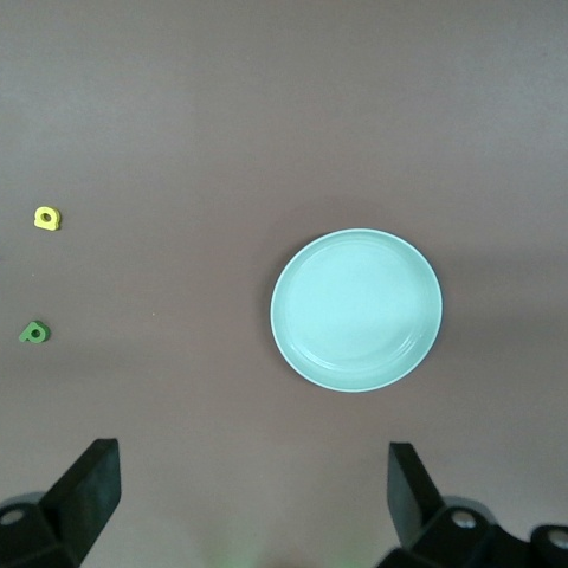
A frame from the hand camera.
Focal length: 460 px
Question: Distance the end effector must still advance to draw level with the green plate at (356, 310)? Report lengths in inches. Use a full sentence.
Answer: The approach depth from the fingertips to the green plate at (356, 310) is about 14.9 in.

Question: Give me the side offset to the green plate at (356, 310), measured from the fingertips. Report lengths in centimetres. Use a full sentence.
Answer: The left/right gap between the gripper fingers and the green plate at (356, 310) measures 9.5 cm to the right.

